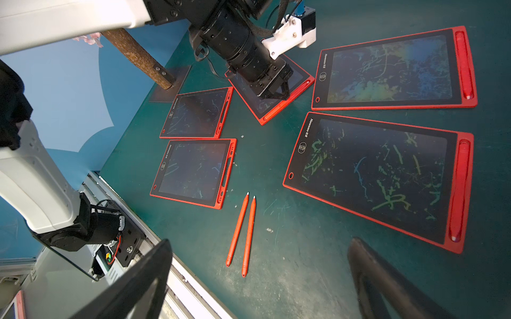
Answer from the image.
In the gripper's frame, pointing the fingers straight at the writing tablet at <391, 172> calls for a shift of 0.194m right and 0.055m down.
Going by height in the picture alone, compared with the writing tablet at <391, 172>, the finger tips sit lower.
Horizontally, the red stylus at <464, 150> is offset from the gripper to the right.
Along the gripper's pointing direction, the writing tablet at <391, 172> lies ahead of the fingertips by 0.157m.
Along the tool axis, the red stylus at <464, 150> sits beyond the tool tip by 0.149m.
